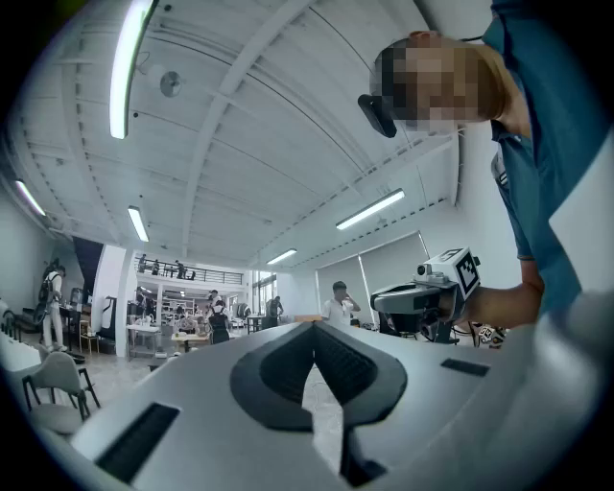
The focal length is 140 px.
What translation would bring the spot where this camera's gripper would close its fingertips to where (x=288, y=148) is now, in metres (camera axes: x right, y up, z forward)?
(-0.212, 1.108, 1.251)

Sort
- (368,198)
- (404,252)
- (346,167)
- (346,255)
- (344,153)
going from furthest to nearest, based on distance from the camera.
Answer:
(346,255)
(404,252)
(368,198)
(346,167)
(344,153)

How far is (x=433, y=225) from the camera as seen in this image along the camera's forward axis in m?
2.532

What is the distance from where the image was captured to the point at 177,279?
19.437 feet

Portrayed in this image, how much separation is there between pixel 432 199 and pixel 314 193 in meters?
2.469

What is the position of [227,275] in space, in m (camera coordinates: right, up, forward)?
(-3.940, -1.453, 6.552)

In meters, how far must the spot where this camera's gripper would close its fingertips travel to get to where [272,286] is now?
6.272

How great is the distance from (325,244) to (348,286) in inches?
54.63

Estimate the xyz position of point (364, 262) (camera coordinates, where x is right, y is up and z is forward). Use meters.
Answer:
(1.537, -0.429, 3.744)

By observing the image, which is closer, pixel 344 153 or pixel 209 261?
pixel 344 153

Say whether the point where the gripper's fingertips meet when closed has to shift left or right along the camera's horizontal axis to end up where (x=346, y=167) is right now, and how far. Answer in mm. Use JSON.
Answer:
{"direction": "right", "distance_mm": 492}

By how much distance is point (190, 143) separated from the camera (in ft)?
3.457

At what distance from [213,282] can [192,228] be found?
4844 millimetres

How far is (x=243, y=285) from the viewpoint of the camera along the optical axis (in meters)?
6.793

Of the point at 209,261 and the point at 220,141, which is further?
the point at 209,261

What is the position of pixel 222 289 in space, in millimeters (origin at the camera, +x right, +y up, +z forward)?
(-4124, -2069, 6241)

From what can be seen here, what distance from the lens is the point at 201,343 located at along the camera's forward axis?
6.631ft

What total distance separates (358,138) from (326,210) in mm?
1275

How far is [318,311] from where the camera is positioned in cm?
442.1

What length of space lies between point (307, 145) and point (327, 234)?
87.36 inches

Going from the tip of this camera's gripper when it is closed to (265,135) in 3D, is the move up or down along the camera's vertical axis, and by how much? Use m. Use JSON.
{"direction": "up", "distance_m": 1.154}

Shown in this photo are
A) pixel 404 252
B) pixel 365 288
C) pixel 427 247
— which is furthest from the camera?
pixel 365 288

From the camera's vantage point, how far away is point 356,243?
3.847 metres

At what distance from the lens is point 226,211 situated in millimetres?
2180

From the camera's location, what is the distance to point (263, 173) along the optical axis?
1.621m

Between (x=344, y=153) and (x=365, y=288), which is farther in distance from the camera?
(x=365, y=288)

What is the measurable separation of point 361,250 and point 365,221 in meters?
1.057
